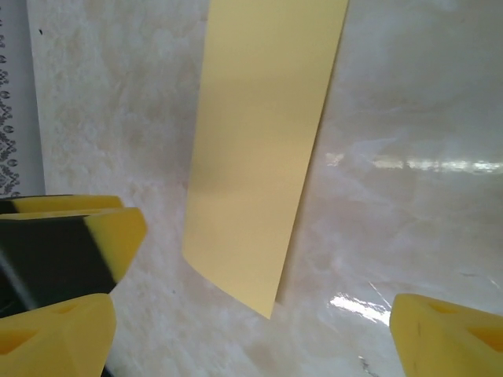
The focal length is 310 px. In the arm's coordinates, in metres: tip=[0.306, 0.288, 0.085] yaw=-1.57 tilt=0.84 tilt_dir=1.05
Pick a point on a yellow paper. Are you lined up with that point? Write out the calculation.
Yellow paper: pixel (269, 50)
Going straight down, the gripper lands at: (362, 256)
Offset right in the image: about -0.054 m
Offset up in the image: about 0.109 m
Image right, in the arm's axes = (cos(yaw), sin(yaw)) = (cos(-1.57), sin(-1.57)) = (0.001, -1.000)
Image up, in the arm's axes = (-sin(yaw), cos(yaw)) = (1.000, 0.001)
Move = offset right * image right + offset up * image up = -0.054 * (0.001, -1.000) + 0.109 * (1.000, 0.001) = (0.109, 0.054) m
Goal = tip + move = (0.306, 0.288) + (0.109, 0.054) = (0.415, 0.342) m
Distance to move = sqrt(0.109^2 + 0.054^2) = 0.122 m
Lined up (within 0.02 m)? 0.122 >= 0.02, so no
